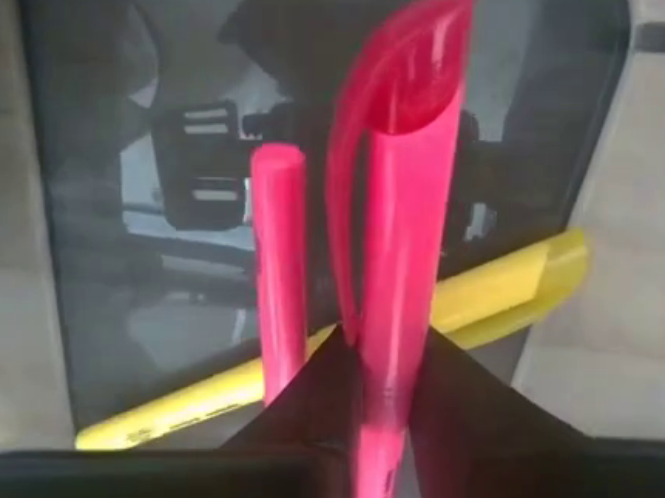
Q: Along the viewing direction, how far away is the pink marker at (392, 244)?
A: approx. 7.7 cm
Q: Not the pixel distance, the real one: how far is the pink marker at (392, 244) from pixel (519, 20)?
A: approx. 5.8 cm
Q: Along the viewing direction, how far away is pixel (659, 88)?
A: approx. 10.2 cm
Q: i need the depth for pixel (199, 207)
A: approx. 11.7 cm
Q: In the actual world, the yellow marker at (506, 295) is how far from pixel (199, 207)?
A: approx. 7.3 cm
